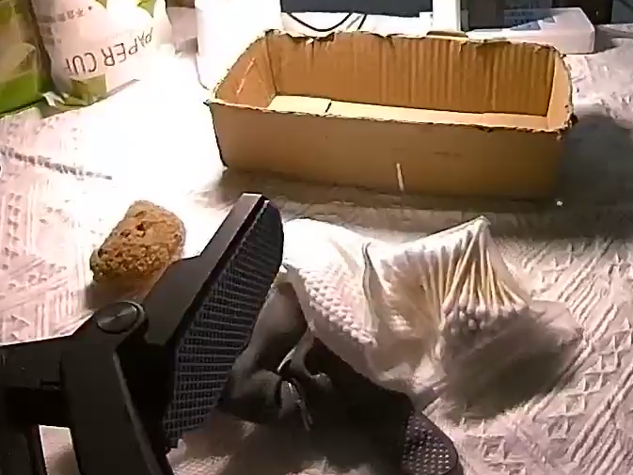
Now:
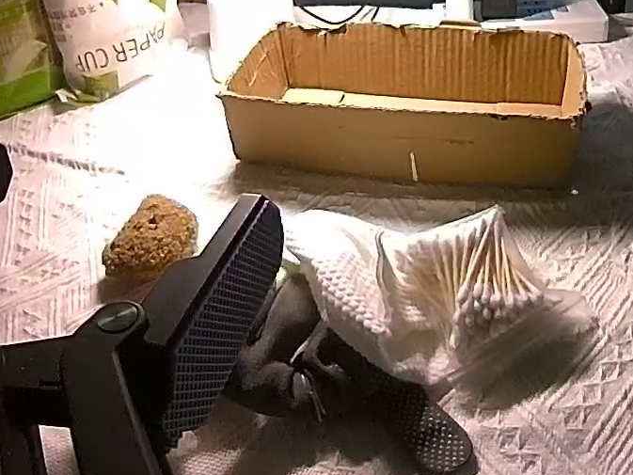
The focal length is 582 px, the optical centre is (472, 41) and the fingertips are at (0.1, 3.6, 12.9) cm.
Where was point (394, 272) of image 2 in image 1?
[380, 282]
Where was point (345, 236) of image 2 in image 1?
[332, 246]
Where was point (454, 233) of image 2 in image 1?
[440, 244]
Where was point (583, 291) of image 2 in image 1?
[567, 302]
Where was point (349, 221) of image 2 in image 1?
[336, 231]
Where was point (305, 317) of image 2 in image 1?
[292, 327]
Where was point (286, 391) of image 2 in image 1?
[273, 400]
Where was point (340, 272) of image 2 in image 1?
[327, 282]
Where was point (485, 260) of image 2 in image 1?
[470, 271]
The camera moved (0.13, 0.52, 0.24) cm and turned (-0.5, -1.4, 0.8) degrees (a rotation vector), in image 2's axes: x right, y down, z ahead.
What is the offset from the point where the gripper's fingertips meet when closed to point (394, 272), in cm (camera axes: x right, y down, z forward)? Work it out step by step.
Same point in image 1: (380, 282)
Lens distortion: too large to triangulate
Depth by eye: about 28.4 cm
Right of the camera: about -4.1 cm
Down from the camera: about 12.0 cm
Offset = (right, down, depth) - fingertips = (-4.1, 12.0, 28.4) - (0.1, 3.6, 12.9) = (-4.2, 8.4, 15.5) cm
Between the fingers? no
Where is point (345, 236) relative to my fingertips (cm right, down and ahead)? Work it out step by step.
Same point in image 1: (332, 246)
Lens distortion: too large to triangulate
Depth by eye: about 29.0 cm
Right of the camera: about -6.7 cm
Down from the camera: about 10.3 cm
Offset = (right, down, depth) - fingertips = (-6.7, 10.3, 29.0) - (0.1, 3.6, 12.9) = (-6.8, 6.7, 16.1) cm
Between the fingers? no
